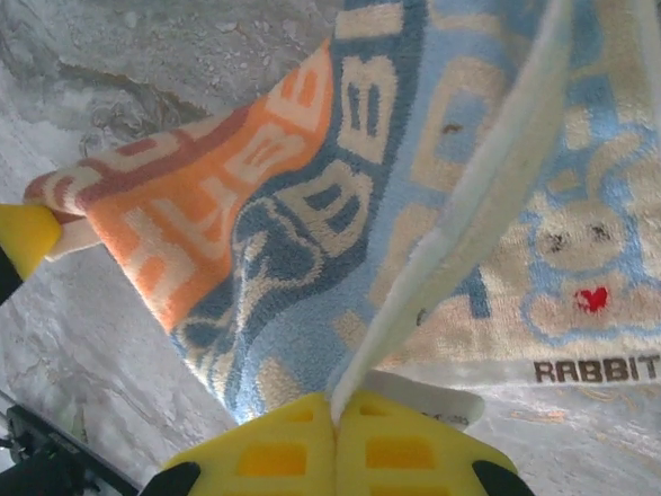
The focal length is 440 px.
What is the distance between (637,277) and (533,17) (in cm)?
10.2

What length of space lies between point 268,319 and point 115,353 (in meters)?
0.282

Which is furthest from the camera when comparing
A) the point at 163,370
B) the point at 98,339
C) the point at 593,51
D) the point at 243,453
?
the point at 98,339

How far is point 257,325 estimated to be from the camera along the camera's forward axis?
0.430 ft

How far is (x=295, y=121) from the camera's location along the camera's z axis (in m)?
0.202

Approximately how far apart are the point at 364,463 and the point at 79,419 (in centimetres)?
43.8

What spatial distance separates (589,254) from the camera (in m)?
0.168

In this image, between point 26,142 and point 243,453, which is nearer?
point 243,453

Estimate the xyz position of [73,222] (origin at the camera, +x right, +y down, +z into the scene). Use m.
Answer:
(-0.120, -0.012, 0.204)

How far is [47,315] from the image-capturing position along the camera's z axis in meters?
0.401

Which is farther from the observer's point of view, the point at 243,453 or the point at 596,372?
the point at 596,372

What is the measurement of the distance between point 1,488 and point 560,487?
0.440m

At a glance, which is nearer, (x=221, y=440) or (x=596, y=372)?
(x=221, y=440)

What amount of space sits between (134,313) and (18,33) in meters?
0.241

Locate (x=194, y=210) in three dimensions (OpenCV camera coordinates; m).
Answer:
(-0.061, -0.017, 0.197)

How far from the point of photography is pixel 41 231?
0.192 m

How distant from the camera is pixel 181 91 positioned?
26.9 centimetres

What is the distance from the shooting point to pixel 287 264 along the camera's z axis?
143mm

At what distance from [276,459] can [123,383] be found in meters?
0.337

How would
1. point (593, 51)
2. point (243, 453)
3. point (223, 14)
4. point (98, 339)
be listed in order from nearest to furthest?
point (243, 453) → point (593, 51) → point (223, 14) → point (98, 339)

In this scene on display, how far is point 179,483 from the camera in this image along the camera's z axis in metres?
0.059

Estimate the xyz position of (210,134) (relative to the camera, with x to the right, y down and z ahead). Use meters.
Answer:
(-0.062, -0.058, 0.224)

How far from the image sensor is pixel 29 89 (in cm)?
35.0
